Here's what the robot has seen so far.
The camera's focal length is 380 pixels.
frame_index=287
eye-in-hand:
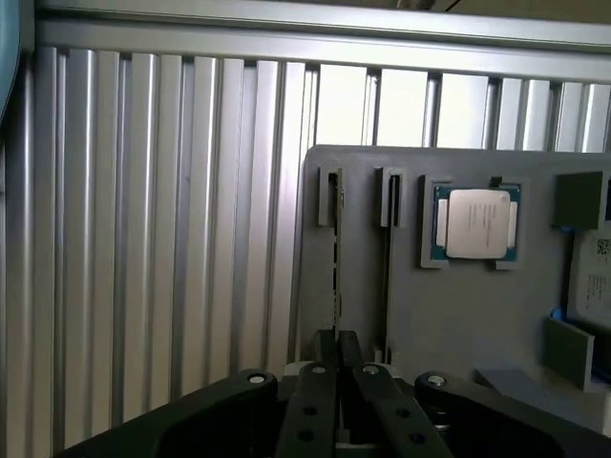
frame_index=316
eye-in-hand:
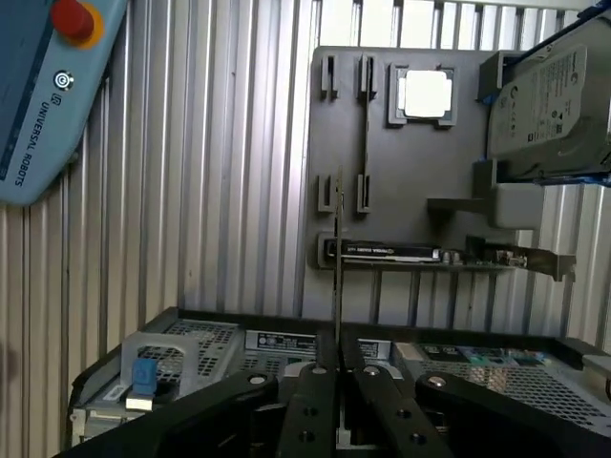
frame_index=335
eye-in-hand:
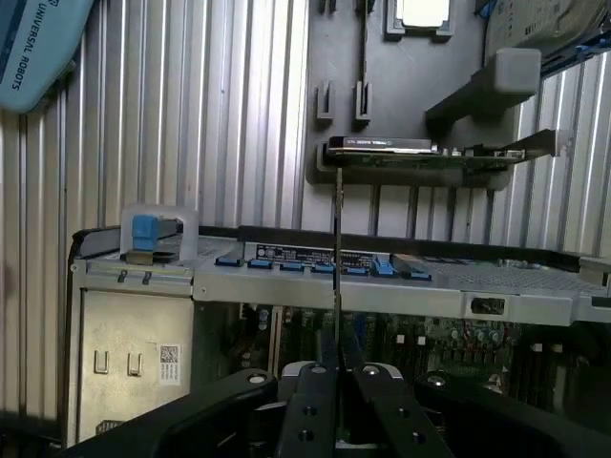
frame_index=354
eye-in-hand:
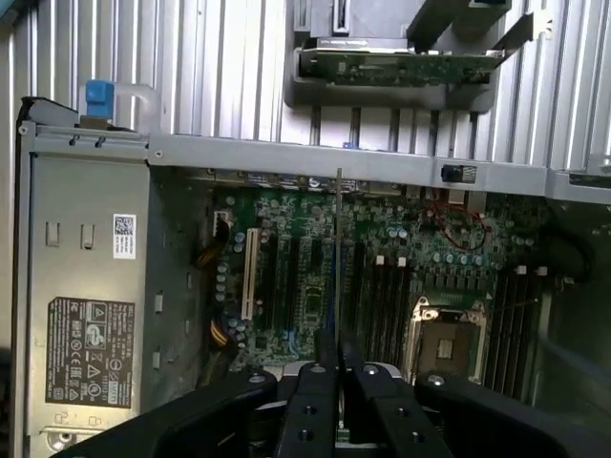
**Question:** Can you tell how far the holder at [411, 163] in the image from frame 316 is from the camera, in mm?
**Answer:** 365 mm

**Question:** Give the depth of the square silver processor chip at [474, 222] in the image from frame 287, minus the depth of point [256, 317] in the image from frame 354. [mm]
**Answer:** -143 mm

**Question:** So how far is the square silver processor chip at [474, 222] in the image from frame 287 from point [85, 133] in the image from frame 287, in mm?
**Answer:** 252 mm

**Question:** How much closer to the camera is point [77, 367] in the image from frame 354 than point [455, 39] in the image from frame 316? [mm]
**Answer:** 145 mm

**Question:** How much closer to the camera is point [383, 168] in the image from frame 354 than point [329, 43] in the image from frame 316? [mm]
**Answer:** 154 mm

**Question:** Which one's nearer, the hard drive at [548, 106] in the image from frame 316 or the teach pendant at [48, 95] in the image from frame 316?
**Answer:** the hard drive

